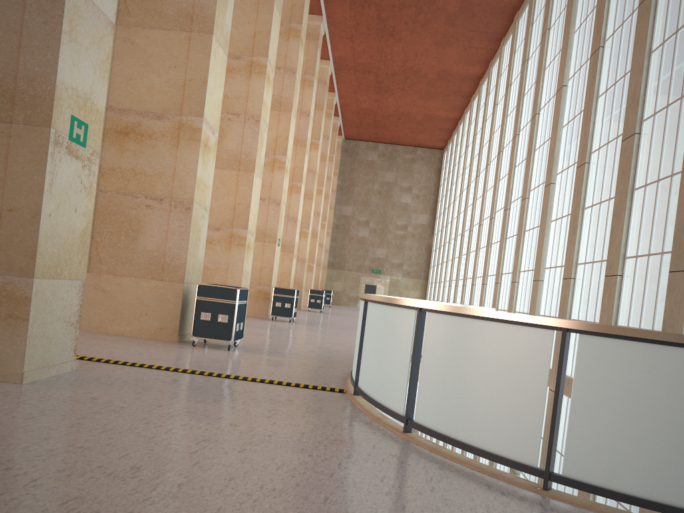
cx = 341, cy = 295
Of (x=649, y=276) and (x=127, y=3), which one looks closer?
(x=649, y=276)

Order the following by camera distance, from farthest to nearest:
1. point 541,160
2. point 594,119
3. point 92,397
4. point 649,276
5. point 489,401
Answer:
point 541,160, point 594,119, point 649,276, point 92,397, point 489,401

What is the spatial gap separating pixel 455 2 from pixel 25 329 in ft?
96.8

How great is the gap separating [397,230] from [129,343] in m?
49.8

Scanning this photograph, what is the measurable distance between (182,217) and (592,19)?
14658 mm

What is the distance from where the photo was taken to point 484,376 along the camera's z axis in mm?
6688

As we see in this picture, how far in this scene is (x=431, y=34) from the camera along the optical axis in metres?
34.9

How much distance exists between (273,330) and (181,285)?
7285mm

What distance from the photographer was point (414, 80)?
42629 mm

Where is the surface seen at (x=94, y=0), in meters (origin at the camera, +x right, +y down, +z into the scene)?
(-3.68, -4.38, 8.78)

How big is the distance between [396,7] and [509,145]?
1011 centimetres

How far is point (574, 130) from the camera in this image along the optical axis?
19.7m

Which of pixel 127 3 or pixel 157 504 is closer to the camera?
pixel 157 504

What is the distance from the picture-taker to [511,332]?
6462 mm

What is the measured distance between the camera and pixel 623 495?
5.56 m

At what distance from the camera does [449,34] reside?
34.6m

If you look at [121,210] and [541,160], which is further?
[541,160]

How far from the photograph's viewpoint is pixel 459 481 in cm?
605

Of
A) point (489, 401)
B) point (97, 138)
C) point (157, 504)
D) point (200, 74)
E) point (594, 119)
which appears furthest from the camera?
point (594, 119)

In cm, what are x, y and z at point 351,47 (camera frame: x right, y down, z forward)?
(58, -1599, 3809)

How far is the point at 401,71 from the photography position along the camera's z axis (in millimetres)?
41265

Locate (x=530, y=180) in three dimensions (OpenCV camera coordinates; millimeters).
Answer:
(7804, -4738, 24445)

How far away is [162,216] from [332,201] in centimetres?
4674
